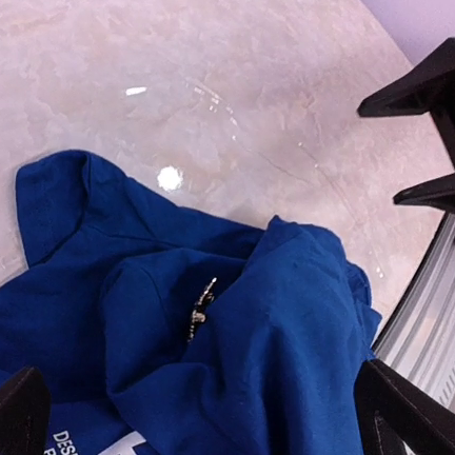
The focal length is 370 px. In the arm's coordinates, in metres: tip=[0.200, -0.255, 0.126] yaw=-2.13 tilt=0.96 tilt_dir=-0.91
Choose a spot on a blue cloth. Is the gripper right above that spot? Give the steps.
Blue cloth: at (123, 260)
Spot straight below the gripper: (121, 376)
Gap right in the picture ≈ 0.003 m
Gap up in the picture ≈ 0.062 m
Picture right, in the arm's axes = (cos(yaw), sin(yaw)) = (cos(-2.13), sin(-2.13)) = (-0.531, -0.848)
Picture up, in the arm's axes = (-sin(yaw), cos(yaw)) = (0.848, -0.531)
Move = gap right * picture right + gap up * picture up = 0.003 * (-0.531, -0.848) + 0.062 * (0.848, -0.531) = (0.051, -0.035) m
Target = tip + move = (0.200, -0.255) + (0.051, -0.035) = (0.251, -0.290) m
Length of the move = sqrt(0.051^2 + (-0.035)^2) = 0.062 m
Lined up (within 0.02 m)? 0.062 >= 0.02, so no
